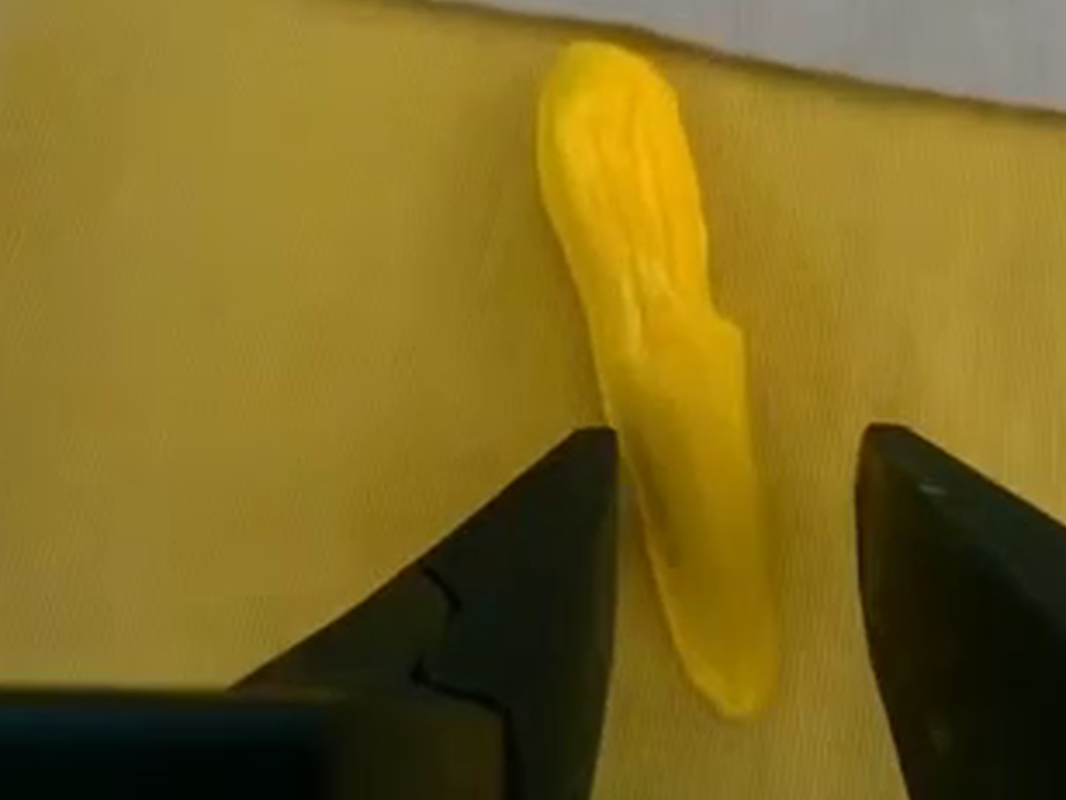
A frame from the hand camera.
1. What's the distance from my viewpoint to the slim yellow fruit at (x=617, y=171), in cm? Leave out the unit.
11.1
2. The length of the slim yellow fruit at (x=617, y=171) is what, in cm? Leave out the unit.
6.8
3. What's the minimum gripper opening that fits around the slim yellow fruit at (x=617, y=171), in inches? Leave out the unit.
0.5
